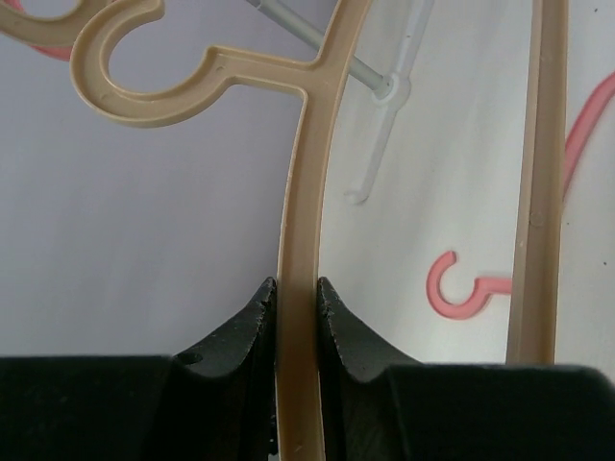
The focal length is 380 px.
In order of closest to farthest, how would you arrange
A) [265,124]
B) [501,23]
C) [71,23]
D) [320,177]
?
[320,177], [71,23], [501,23], [265,124]

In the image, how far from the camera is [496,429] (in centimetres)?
3.0

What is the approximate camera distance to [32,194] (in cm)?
55.7

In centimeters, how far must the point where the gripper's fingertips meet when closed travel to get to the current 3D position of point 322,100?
8.0

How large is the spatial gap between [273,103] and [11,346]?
0.60 meters

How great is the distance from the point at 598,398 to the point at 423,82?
1.931 ft

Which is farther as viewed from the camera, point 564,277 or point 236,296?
point 236,296

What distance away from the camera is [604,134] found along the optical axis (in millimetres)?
334

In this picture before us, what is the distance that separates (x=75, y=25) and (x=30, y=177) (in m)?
0.45

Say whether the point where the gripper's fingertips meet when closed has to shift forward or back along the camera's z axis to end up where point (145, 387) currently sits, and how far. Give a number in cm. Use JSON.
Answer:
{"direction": "back", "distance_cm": 11.7}

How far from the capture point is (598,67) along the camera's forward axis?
13.98 inches

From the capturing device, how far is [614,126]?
330mm

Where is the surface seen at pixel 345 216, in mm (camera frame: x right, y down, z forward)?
(62, -28, 616)

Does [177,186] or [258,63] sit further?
[177,186]

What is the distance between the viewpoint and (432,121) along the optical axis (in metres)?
0.51

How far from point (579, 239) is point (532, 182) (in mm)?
241

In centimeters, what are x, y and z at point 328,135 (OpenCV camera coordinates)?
(0.9, -4.1, 15.8)

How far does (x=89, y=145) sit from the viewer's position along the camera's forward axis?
1.933 feet

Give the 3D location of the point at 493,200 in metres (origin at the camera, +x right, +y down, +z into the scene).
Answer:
(0.202, -0.036, 0.407)

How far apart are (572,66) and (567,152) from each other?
9.4 cm

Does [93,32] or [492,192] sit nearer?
[93,32]

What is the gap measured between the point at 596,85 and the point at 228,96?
554 millimetres

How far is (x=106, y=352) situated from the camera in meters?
0.63

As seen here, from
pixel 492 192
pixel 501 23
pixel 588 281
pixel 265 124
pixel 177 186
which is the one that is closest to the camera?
pixel 588 281

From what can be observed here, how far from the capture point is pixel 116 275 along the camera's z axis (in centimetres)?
62.7

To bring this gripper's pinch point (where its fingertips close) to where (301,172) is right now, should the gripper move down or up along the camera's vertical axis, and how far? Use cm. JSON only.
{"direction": "up", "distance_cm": 4.5}

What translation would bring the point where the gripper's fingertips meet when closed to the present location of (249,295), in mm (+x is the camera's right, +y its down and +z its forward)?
(-112, 103, 604)
